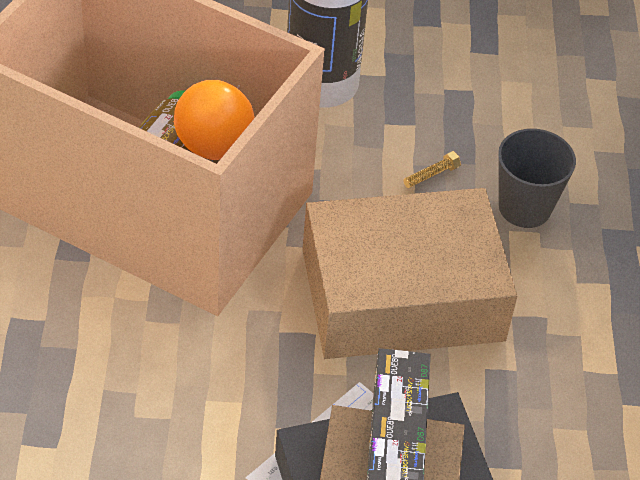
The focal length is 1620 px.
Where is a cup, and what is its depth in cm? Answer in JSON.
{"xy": [535, 166], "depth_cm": 178.6}
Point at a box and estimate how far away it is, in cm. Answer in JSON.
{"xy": [407, 272], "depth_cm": 162.5}
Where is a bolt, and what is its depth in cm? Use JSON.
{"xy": [434, 169], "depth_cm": 180.3}
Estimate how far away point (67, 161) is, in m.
1.62
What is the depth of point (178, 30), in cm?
169.9
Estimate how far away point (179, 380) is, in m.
1.62
